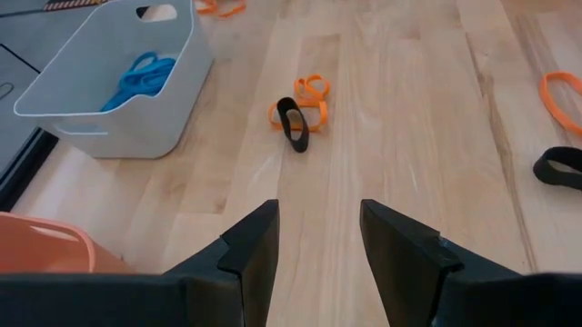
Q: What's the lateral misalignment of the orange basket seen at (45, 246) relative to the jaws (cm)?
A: 21.7 centimeters left
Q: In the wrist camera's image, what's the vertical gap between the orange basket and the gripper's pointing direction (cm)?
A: 9.1 centimeters down
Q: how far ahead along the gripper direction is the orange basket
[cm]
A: 10.8 centimeters
